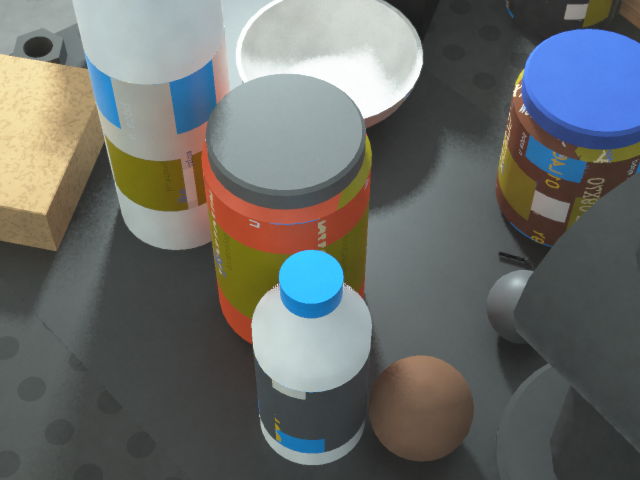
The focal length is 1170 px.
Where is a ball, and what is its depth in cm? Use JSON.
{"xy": [421, 408], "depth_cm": 60.5}
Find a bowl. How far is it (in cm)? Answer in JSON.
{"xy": [336, 49], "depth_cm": 81.9}
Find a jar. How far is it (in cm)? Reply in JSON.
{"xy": [569, 131], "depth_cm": 64.3}
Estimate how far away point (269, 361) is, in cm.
56.8
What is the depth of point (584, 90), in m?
0.656
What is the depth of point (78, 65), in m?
0.819
